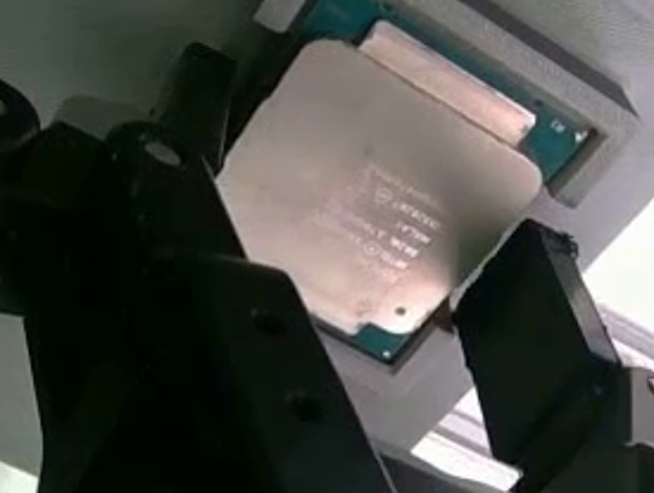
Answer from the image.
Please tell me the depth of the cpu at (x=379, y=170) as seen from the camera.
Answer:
Estimated at 14.2 cm.
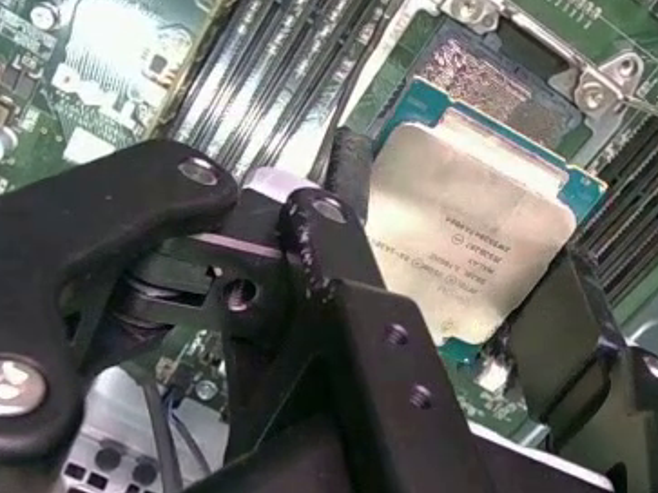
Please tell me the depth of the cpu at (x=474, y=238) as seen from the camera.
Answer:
Estimated at 14.2 cm.
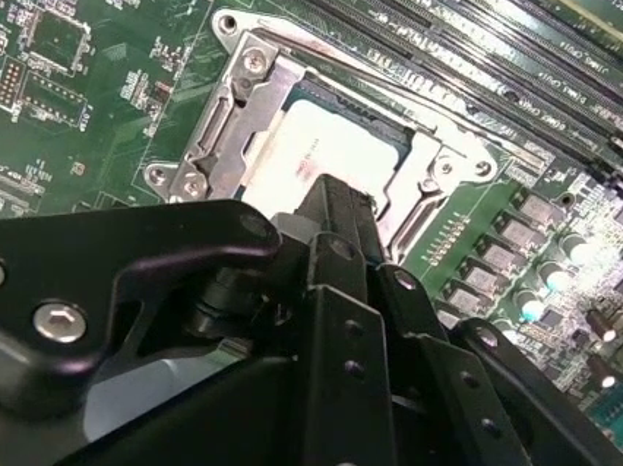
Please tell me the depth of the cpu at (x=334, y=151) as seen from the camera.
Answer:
Estimated at 18.7 cm.
